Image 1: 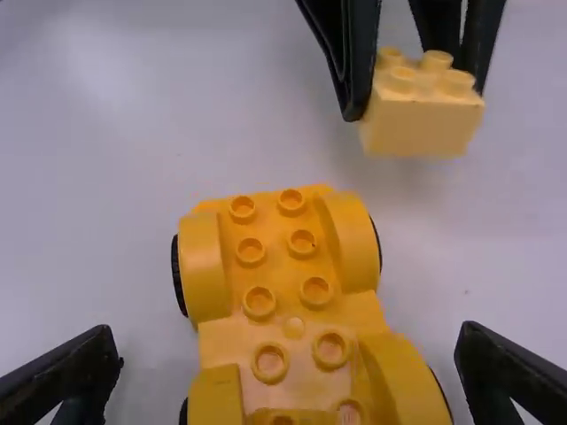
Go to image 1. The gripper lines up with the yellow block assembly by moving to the right.
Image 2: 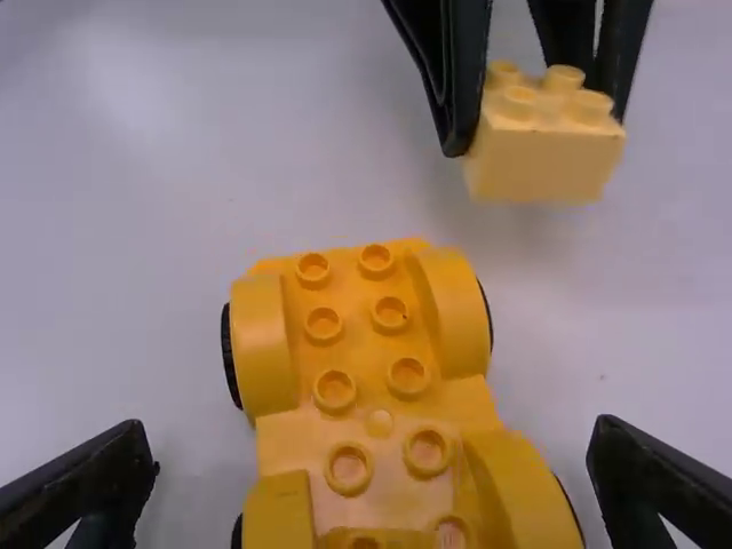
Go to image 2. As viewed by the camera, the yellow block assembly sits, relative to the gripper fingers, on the right.
